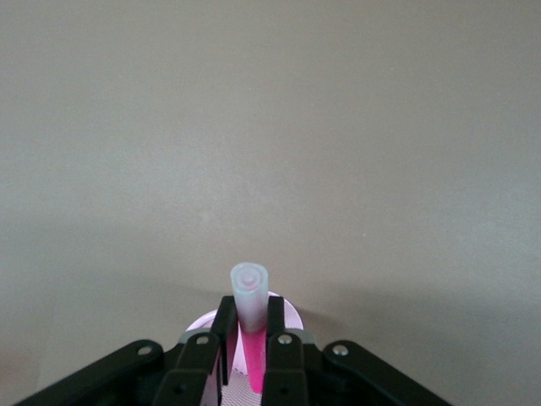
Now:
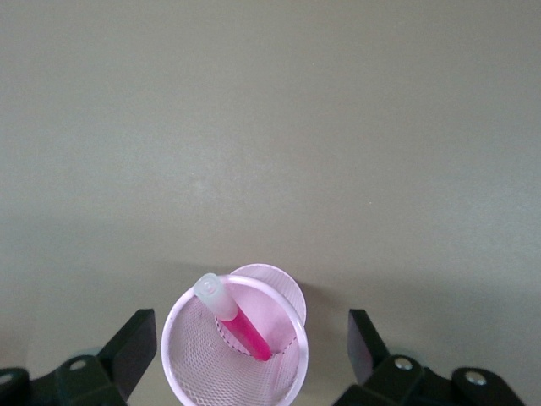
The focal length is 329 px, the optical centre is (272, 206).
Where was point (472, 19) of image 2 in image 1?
[458, 67]
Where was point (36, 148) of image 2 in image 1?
[53, 177]
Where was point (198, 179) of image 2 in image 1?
[204, 209]
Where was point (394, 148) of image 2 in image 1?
[386, 184]
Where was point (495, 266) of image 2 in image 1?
[480, 296]
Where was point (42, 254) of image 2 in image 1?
[57, 276]
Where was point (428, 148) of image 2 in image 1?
[417, 184]
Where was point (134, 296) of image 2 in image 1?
[143, 318]
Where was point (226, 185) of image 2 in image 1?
[230, 215]
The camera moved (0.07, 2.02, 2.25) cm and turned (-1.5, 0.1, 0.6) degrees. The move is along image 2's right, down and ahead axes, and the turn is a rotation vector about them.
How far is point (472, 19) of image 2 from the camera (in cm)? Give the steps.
Same point in image 1: (458, 67)
Lens distortion: small
Without the rotation = (458, 67) rotated by (1.5, -0.1, -0.6) degrees = (458, 55)
Shift in y = 55 - 19 = 36 px
Pixels from centre = 55 - 206 = -151 px
Depth = (focal length * move down - pixels from centre * move ahead) / shift = (329 * 2.02 - (-151) * 2.25) / 36 = (664.58 - (-339.75)) / 36 = 1004.33 / 36 = 27.9 cm
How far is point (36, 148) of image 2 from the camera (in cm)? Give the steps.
Same point in image 1: (53, 177)
Lens distortion: small
Without the rotation = (53, 177) rotated by (1.5, -0.1, -0.6) degrees = (51, 171)
Shift in y = 171 - 148 = 23 px
Pixels from centre = 171 - 206 = -35 px
Depth = (focal length * move down - pixels from centre * move ahead) / shift = (329 * 2.02 - (-35) * 2.25) / 23 = (664.58 - (-78.75)) / 23 = 743.33 / 23 = 32.3 cm
